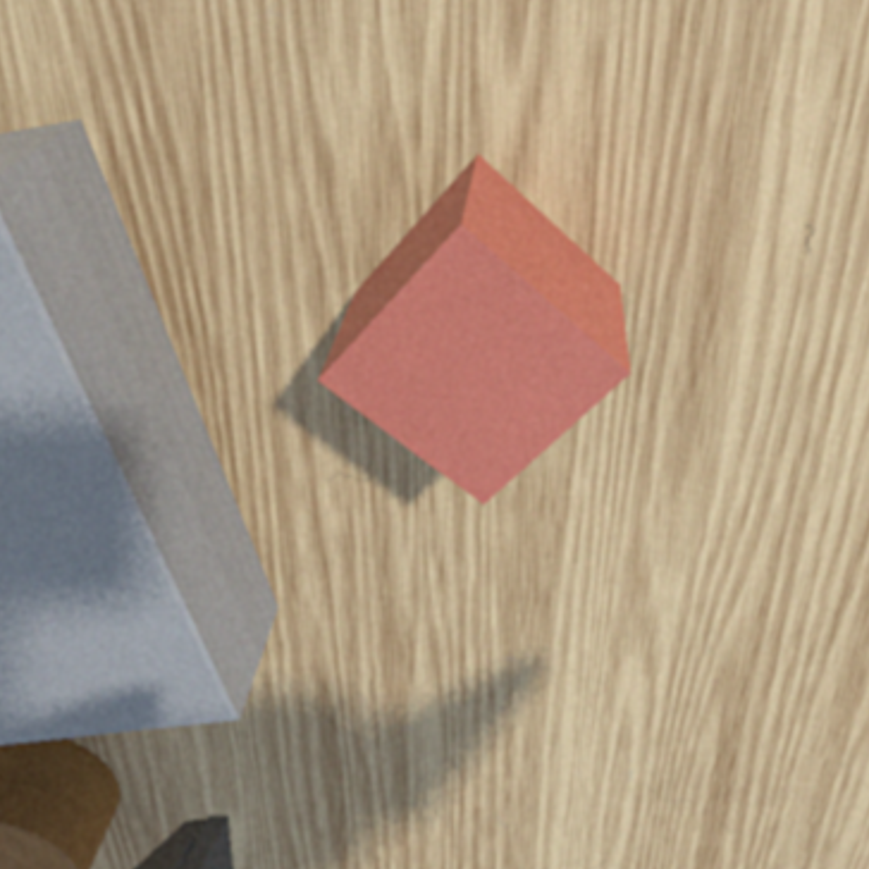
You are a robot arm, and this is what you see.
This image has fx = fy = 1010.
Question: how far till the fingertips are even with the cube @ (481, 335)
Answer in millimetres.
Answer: 63 millimetres

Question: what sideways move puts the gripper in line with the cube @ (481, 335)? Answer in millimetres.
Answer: left by 18 millimetres

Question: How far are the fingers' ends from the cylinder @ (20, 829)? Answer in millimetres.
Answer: 196 millimetres

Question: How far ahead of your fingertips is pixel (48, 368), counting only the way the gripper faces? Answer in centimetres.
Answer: 6.6 centimetres

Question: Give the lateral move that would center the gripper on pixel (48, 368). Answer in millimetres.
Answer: left by 89 millimetres

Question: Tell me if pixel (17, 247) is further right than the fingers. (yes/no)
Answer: no

